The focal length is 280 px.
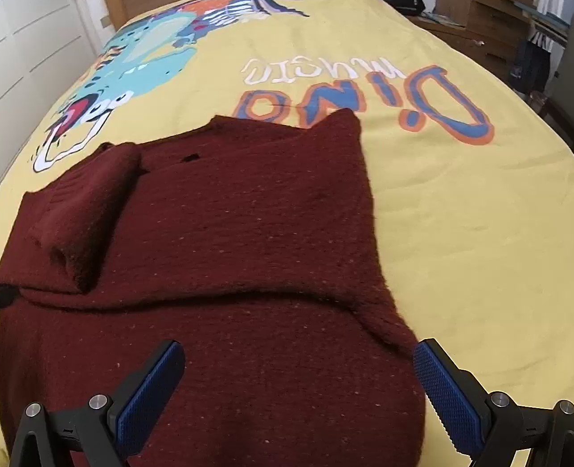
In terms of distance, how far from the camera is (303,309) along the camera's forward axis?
0.177 m

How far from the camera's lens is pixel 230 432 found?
13.5cm

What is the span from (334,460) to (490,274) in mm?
183

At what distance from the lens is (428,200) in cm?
22.4

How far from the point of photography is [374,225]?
0.216 metres

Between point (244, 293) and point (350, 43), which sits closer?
point (244, 293)

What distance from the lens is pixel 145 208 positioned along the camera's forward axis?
24.2cm

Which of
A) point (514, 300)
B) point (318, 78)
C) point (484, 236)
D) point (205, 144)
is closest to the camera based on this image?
point (514, 300)

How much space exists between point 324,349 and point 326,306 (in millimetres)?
29

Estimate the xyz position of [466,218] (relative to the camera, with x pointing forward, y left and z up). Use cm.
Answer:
(21.0, -16.0, 1.7)

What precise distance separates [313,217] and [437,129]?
19.7 centimetres

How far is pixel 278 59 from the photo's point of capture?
1.427 feet

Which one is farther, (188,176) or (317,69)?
(317,69)

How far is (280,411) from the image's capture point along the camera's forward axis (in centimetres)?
14.1

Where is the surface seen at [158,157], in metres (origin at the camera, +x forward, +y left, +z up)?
(0.285, 0.147, 0.090)

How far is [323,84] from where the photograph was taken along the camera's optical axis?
1.155ft

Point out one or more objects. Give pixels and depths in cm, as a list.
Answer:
- yellow printed bedspread [485, 233]: 20.0 cm
- dark red knitted sweater [200, 268]: 19.8 cm
- collar [191, 158]: 27.7 cm

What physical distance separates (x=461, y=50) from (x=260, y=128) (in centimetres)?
162.4
